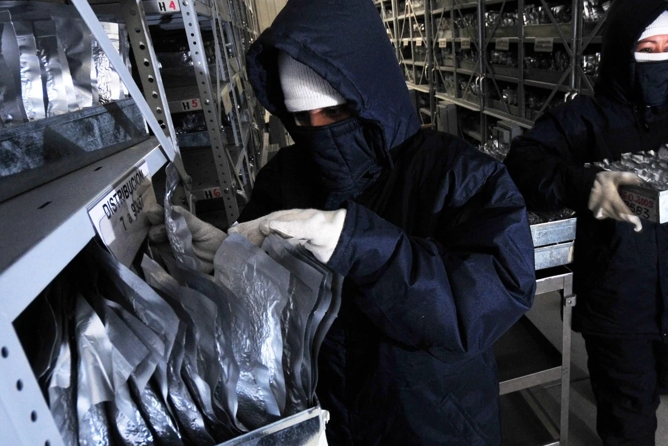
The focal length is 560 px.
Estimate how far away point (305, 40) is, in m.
0.87
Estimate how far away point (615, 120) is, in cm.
152.1
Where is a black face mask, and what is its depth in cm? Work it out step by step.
Location: (340, 157)
Opposite edges: (320, 125), (360, 192)
Apparent span = √((360 - 320)² + (192 - 125)²) = 78 px
Real span ≈ 13.6 cm
Depth = focal length × real span / apparent span = 560 × 13.6 / 78 = 97.6 cm
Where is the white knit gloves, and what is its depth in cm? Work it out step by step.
Location: (299, 229)
Opposite edges: (230, 227), (342, 231)
Apparent span = √((342 - 230)² + (231 - 227)²) = 112 px
Real span ≈ 14.9 cm
Depth = focal length × real span / apparent span = 560 × 14.9 / 112 = 74.5 cm
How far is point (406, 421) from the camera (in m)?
0.98
